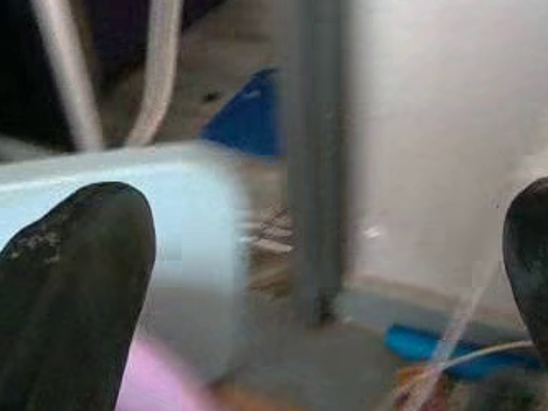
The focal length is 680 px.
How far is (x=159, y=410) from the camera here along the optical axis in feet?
1.07

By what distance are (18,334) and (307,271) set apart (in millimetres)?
945

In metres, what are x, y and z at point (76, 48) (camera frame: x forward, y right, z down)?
(1.163, -0.342, -0.272)

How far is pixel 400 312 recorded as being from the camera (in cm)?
99.8

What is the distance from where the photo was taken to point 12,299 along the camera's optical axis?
0.07 meters

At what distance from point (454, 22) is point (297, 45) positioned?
182mm

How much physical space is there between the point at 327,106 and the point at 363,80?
56 mm

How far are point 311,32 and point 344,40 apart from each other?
0.143 feet

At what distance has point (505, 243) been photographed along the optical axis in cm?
10.5

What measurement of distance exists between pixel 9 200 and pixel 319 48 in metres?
0.51

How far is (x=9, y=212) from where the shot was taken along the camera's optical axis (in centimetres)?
34.9

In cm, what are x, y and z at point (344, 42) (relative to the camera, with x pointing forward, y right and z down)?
(78.9, 8.3, -19.4)

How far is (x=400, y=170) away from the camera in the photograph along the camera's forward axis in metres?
0.88

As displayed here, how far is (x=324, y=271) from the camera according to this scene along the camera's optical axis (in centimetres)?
99.8

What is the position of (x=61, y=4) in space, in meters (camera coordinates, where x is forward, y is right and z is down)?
(1.100, -0.349, -0.331)

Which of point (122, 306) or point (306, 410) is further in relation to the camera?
point (306, 410)

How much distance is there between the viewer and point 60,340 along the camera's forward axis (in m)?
0.07

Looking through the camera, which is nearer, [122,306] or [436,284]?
[122,306]

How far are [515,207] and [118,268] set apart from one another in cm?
6.0

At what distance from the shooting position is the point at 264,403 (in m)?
0.96
